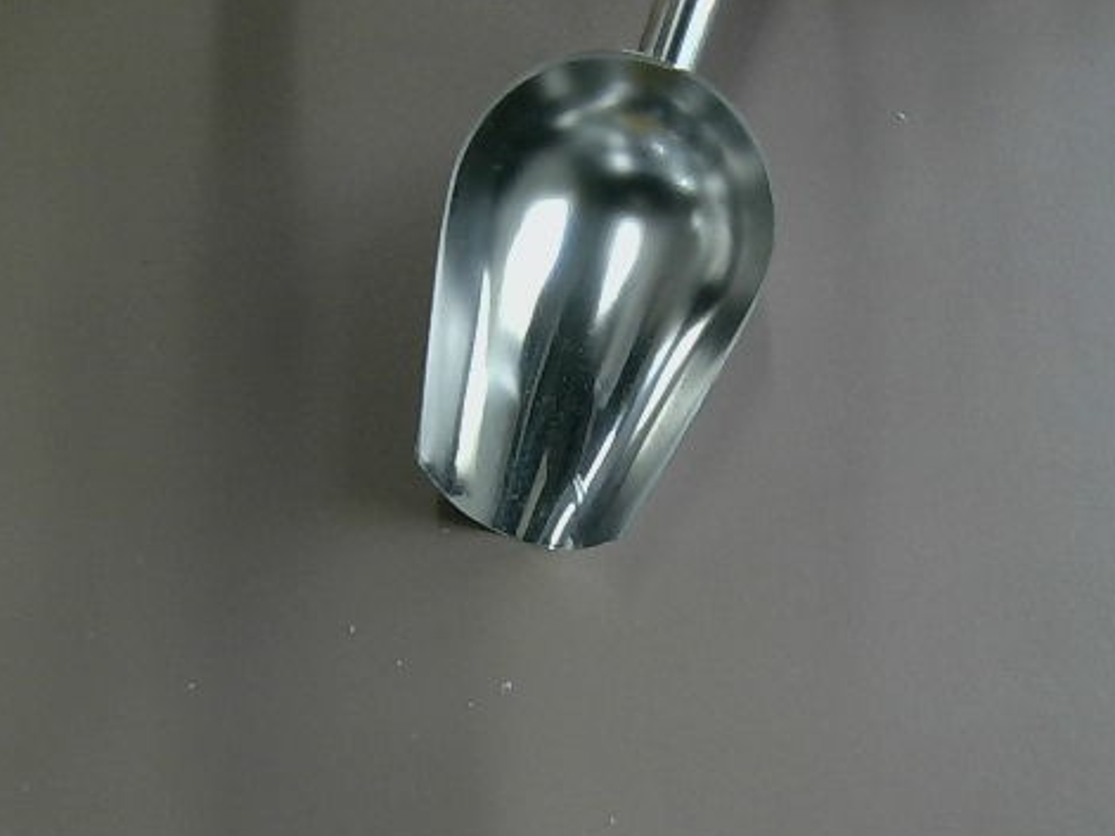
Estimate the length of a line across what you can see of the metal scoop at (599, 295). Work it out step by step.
Real span ≈ 14.6 cm
Edge pixels: (568, 548), (629, 52)
Span in the image = √((629 - 568)² + (548 - 52)²) = 500 px
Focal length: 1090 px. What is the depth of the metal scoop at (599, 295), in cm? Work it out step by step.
Distance from the camera = focal length · real span / span in the image = 1090 · 14.6 / 500 = 31.8 cm
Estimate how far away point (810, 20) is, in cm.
36.3
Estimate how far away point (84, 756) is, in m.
0.349
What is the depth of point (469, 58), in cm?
36.2
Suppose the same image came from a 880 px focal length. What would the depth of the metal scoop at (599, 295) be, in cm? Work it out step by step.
Distance from the camera = focal length · real span / span in the image = 880 · 14.6 / 500 = 25.7 cm
